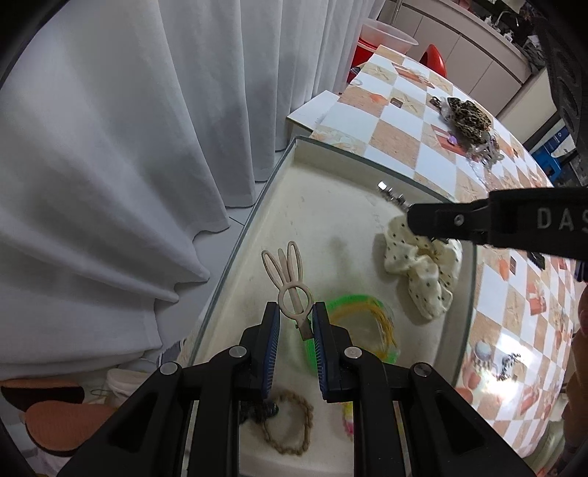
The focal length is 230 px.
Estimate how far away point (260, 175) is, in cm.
76.8
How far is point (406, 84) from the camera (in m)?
0.31
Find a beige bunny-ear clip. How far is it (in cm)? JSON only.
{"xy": [290, 290], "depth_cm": 12.6}
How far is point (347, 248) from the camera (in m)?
0.20
